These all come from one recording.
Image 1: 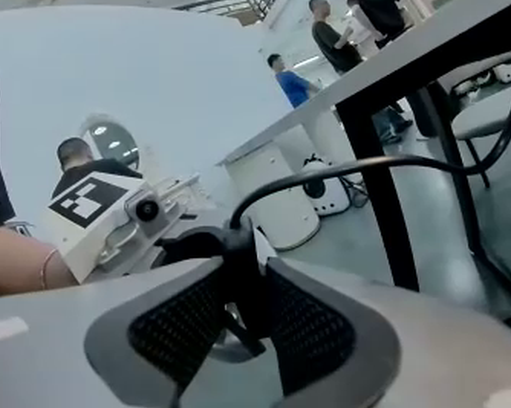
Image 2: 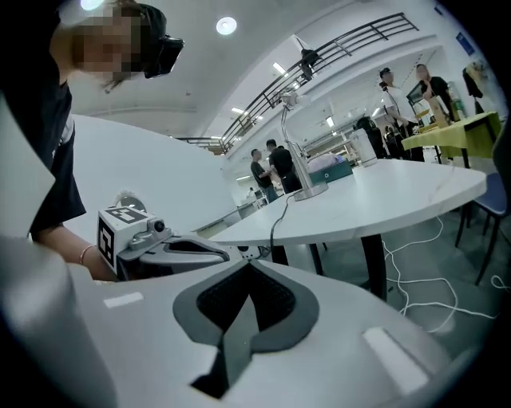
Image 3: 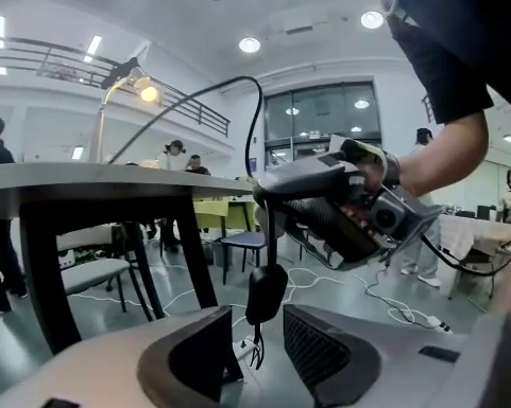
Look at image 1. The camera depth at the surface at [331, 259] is 1.24 m.
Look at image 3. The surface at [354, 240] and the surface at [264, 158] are 5.05 m apart.
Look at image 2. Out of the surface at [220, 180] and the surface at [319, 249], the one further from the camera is the surface at [220, 180].
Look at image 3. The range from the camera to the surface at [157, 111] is 2.83 m.
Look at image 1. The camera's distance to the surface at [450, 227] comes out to 0.86 m.
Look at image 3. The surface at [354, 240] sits 0.13 m from the camera.
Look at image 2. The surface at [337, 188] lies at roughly 0.35 m from the camera.
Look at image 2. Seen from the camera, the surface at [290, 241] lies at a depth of 0.19 m.
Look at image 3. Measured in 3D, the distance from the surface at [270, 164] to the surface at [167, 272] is 4.30 m.
